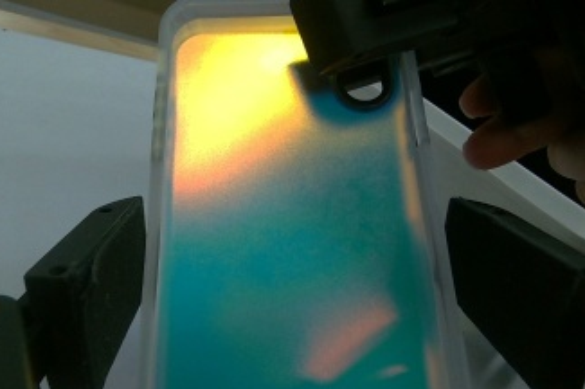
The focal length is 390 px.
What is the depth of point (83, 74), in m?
0.305
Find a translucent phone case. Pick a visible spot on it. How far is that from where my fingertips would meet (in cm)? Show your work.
Where the fingertips would meet: at (288, 223), depth ≈ 11.2 cm
Translucent phone case: at (292, 303), depth ≈ 8.1 cm
Ahead = object depth - fingertip depth = 8.1 - 11.2 = -3.1 cm
Right of the fingertips ≈ -0.2 cm
Down from the fingertips ≈ 1.6 cm
Straight-line distance = √(ahead² + right² + down²) = √((-3.1)² + (-0.2)² + 1.6²) = 3.5 cm
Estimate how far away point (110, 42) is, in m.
0.440
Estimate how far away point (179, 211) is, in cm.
9.0
